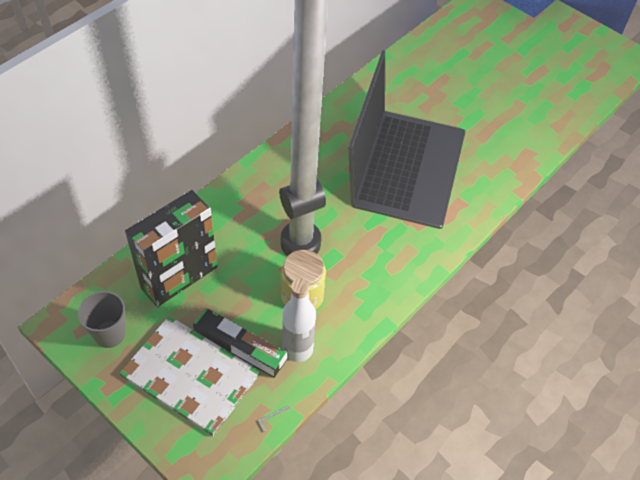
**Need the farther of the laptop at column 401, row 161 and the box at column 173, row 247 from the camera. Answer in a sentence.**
The laptop is deeper.

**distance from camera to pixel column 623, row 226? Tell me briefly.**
Close to 2.53 meters.

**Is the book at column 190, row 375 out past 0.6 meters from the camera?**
Yes.

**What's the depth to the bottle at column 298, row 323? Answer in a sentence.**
The bottle at column 298, row 323 sits about 1.42 meters away.

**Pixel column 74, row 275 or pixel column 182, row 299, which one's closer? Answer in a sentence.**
I'd say pixel column 182, row 299.

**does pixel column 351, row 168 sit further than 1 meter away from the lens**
Yes.

